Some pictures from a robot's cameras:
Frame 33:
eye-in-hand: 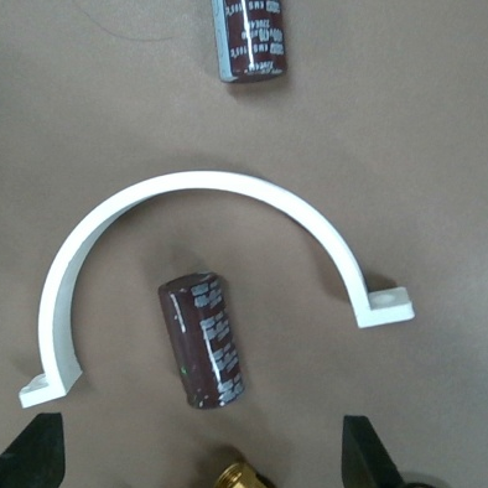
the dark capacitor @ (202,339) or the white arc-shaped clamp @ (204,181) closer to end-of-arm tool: the dark capacitor
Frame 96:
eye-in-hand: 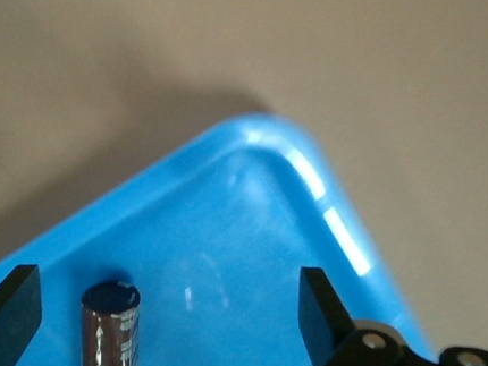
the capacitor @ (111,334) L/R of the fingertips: left
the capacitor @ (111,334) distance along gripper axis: 4 cm
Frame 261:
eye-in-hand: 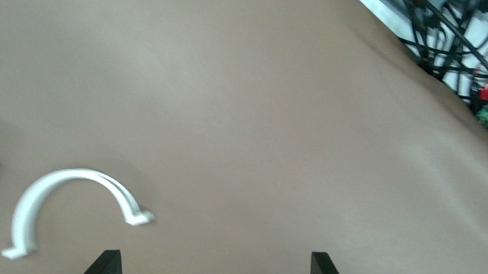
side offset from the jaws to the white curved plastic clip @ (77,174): left by 21 cm
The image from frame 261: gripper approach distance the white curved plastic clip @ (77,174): 27 cm
